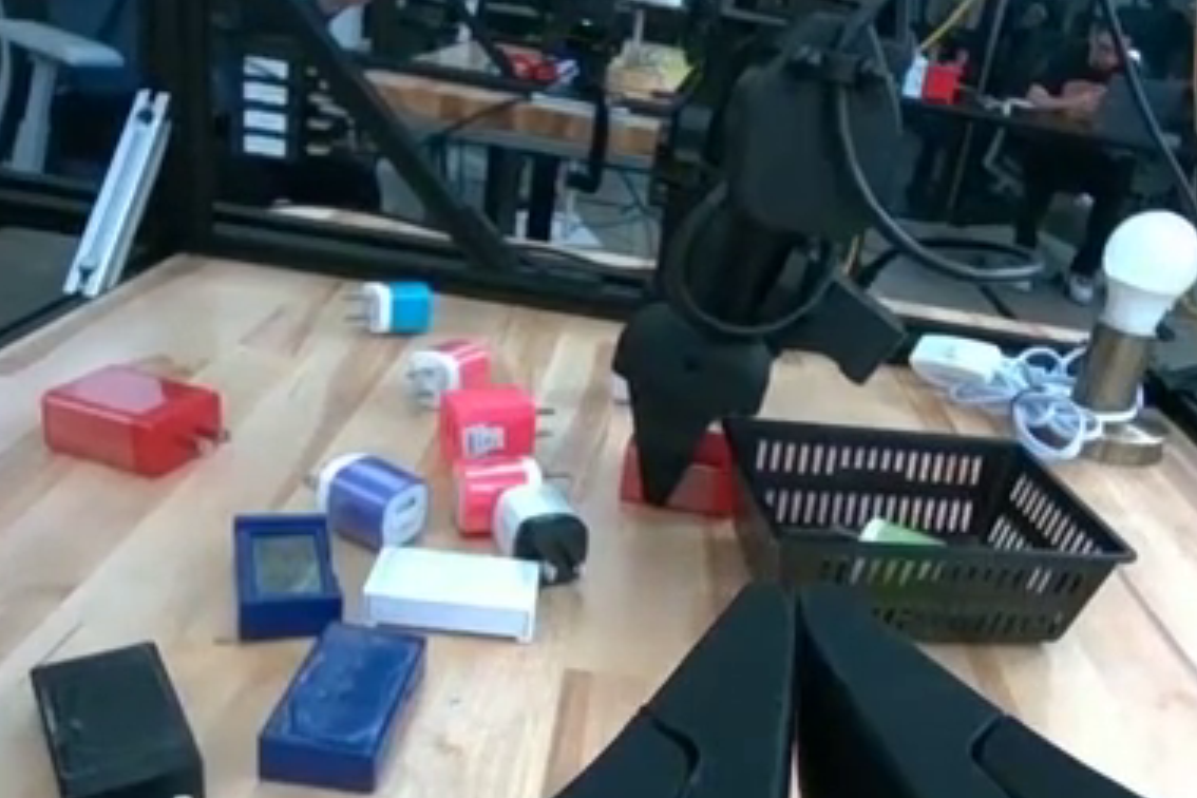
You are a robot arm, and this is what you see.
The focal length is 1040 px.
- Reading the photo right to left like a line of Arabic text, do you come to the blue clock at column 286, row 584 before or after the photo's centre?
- After
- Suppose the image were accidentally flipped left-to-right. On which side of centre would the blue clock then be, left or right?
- Right
